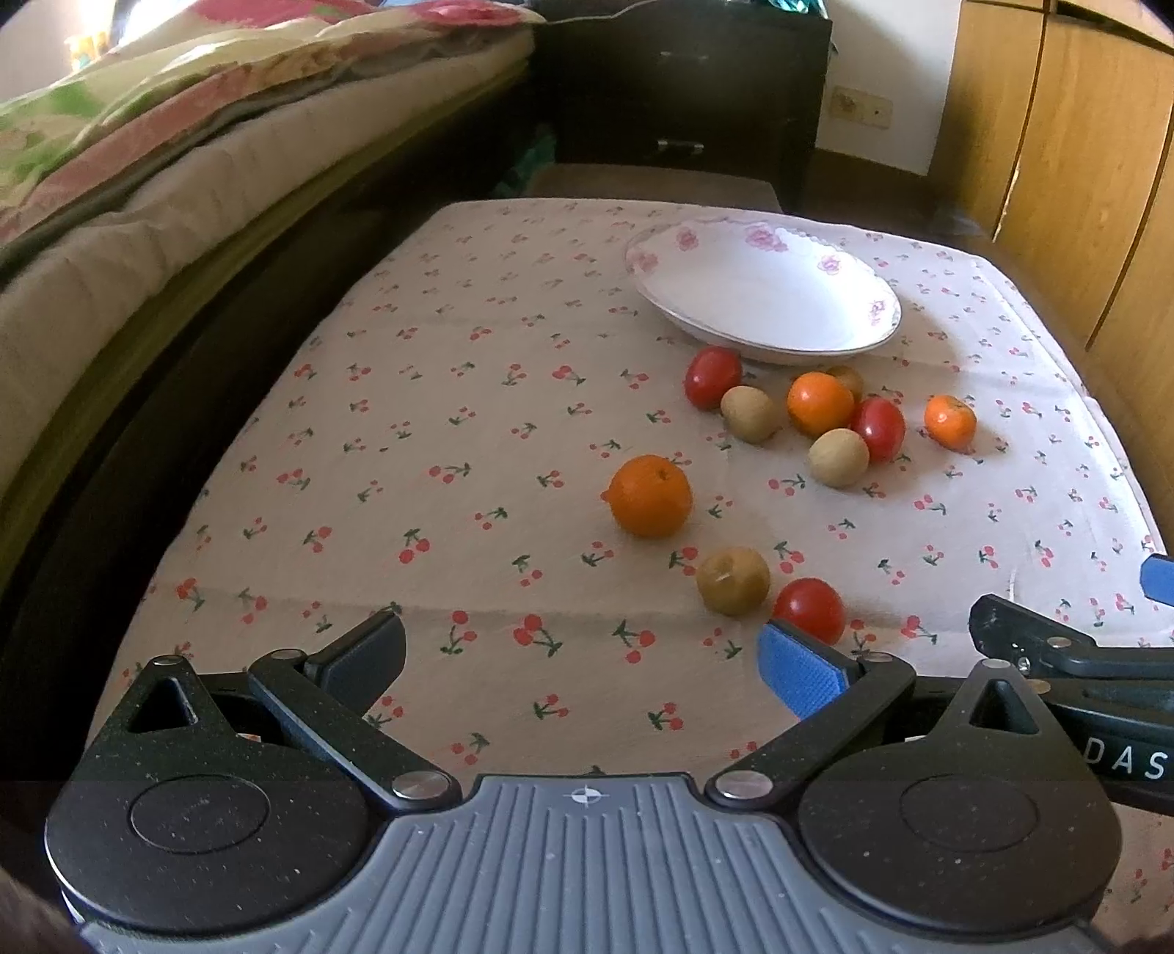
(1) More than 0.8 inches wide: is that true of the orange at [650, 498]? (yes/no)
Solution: yes
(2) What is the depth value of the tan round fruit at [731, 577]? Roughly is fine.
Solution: 8 inches
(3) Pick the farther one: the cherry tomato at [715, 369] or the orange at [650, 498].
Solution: the cherry tomato
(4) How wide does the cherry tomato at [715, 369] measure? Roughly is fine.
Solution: 1 inch
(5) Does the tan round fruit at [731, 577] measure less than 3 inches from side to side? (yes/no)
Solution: yes
